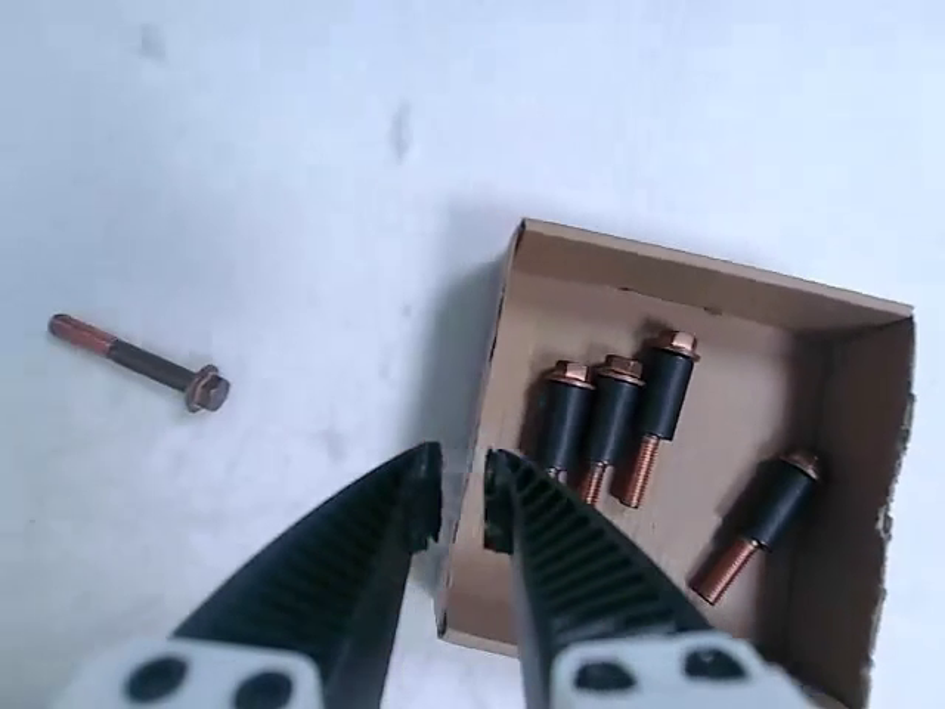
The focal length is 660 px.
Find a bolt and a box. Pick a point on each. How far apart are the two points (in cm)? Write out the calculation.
Bolt: pixel (204, 390), depth ~ 25.1 cm
Box: pixel (805, 365), depth ~ 27.2 cm
Difference across the image ~ 23.6 cm
Depth difference = 27.2 - 25.1 = 2.1 cm
Total distance = sqrt(difference across the image**2 + depth difference**2) = sqrt(23.6**2 + 2.1**2) = 23.7 cm
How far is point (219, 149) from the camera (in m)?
0.261
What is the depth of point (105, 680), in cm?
7.1
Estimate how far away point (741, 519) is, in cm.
26.7
